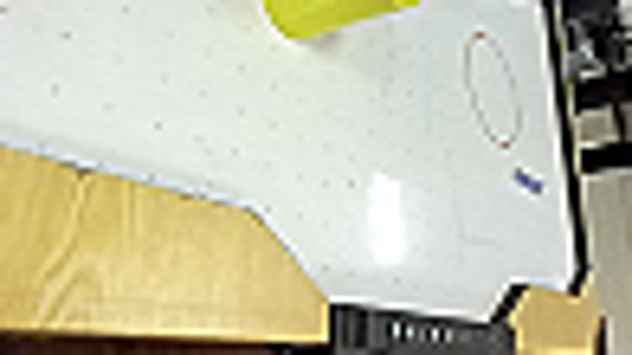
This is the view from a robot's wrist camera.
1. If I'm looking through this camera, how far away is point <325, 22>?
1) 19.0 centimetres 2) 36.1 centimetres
2
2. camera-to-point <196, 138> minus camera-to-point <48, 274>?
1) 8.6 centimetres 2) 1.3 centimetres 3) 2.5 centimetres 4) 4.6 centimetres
1
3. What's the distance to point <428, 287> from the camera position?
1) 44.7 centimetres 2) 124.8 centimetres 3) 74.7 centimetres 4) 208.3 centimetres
1
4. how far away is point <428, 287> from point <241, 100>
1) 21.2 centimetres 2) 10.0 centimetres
1
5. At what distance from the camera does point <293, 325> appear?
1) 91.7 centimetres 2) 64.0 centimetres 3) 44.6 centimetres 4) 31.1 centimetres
4
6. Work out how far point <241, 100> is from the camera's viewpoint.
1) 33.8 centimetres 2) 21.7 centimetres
1
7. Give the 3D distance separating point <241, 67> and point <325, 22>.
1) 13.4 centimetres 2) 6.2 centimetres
2
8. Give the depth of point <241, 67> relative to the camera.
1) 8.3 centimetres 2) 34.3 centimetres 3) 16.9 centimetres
2
